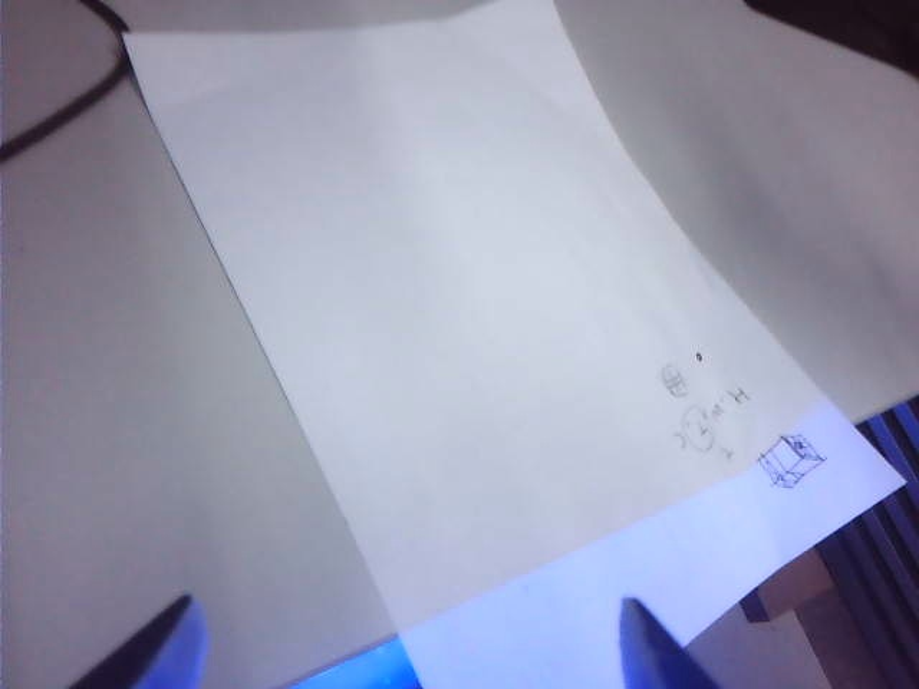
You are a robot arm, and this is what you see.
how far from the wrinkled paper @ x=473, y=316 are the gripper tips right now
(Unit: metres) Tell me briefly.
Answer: The wrinkled paper @ x=473, y=316 lies roughly 0.168 m from the fingertips.
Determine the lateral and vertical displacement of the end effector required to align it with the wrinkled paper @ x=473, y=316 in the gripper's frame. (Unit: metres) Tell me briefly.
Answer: Shift 0.008 m to the right and 0.034 m down.
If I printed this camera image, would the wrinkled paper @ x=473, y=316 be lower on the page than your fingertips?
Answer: No.
